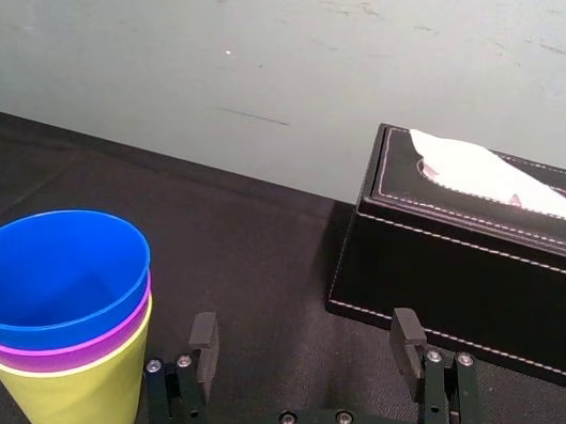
1. Point 157,58 vs point 16,231: is the first one nearer the camera? Reply YES or NO.
NO.
2. Depth check: which is nearer the camera, point 472,195 or point 190,248?
Point 472,195.
3. How far would I have to move to get from point 190,248 to point 381,108 in a straight line?
39.5 centimeters.
